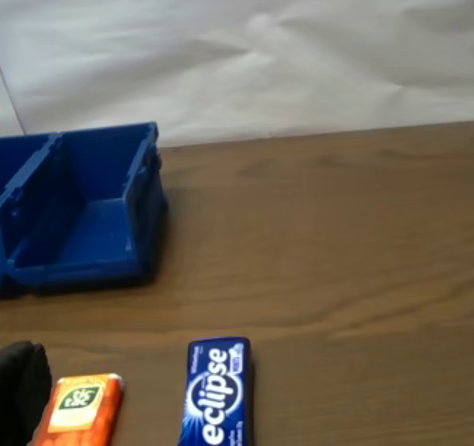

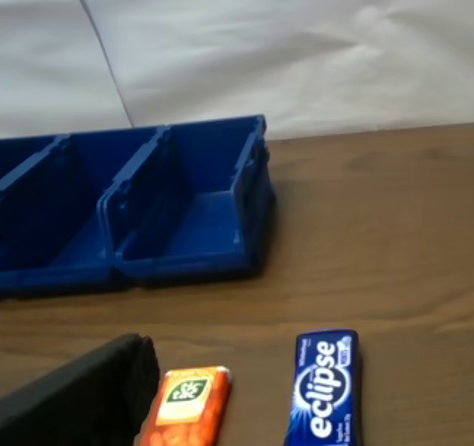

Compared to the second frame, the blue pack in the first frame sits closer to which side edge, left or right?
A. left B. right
A. left
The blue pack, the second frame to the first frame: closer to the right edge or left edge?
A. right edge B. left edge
B. left edge
